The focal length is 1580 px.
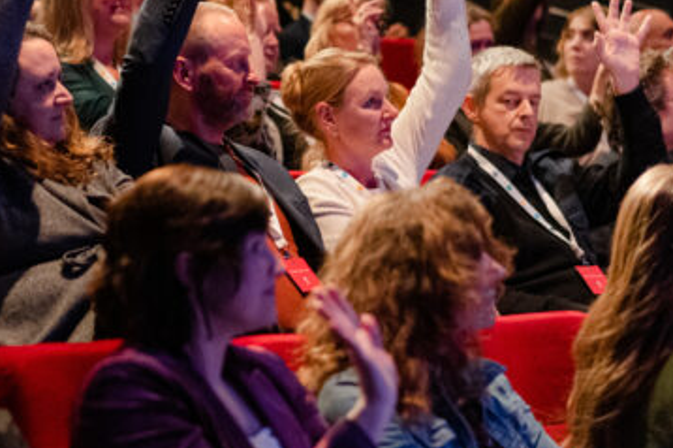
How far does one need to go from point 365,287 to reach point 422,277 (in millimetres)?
80

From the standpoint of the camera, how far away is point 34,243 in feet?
7.97

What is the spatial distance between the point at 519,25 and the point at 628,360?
3021 mm

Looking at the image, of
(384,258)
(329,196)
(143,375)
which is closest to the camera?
(143,375)

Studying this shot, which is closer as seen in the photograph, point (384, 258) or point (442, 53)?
point (384, 258)

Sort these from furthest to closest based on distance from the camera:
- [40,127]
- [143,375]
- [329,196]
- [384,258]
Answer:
[329,196]
[40,127]
[384,258]
[143,375]

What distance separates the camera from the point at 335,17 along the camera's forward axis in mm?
4361

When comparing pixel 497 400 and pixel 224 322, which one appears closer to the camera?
pixel 224 322

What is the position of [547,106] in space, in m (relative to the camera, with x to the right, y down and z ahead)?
(0.65, -0.36, 4.87)

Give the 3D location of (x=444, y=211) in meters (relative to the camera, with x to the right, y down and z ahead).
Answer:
(0.15, -0.02, 2.16)

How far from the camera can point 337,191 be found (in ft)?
10.5

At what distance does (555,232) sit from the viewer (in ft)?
12.0

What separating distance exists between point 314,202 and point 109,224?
1335 millimetres

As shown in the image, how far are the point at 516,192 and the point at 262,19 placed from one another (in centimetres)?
103

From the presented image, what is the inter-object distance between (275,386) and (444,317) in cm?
28

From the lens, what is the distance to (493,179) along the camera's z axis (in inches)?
143

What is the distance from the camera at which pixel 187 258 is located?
5.99 feet

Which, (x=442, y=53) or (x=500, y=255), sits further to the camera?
(x=442, y=53)

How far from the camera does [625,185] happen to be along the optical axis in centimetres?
380

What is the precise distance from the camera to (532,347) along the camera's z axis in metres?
2.65

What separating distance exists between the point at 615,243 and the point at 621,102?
129 centimetres

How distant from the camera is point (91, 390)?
1.78 m

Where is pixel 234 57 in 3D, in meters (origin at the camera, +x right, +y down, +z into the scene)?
(-0.19, -0.32, 3.00)
